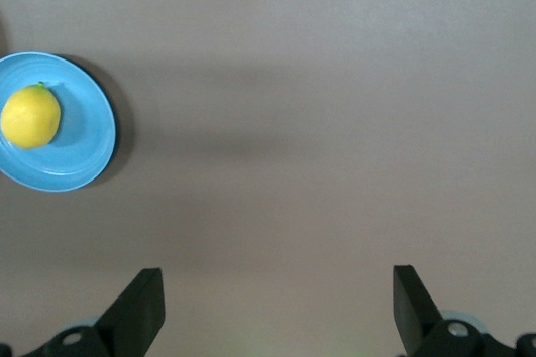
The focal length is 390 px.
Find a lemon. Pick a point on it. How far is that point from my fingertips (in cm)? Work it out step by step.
Where the fingertips would meet: pixel (279, 271), depth ≈ 16.4 cm
Lemon: pixel (30, 117), depth ≈ 49.4 cm
Ahead = object depth - fingertip depth = 49.4 - 16.4 = 33.0 cm
Right of the fingertips ≈ -34.0 cm
Down from the fingertips ≈ -7.5 cm
Distance = √(ahead² + right² + down²) = √(33.0² + (-34.0)² + (-7.5)²) = 48.0 cm
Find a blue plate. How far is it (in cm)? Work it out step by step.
Location: (77, 155)
Edges: (47, 53), (47, 191)
Size in pixels = 191 - 53 = 138 px
Real size ≈ 19.9 cm
Depth = focal length · real size / size in pixels = 390 · 19.9 / 138 = 56.2 cm
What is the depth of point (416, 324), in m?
0.12
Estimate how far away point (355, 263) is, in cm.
60.9
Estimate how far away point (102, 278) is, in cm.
62.8
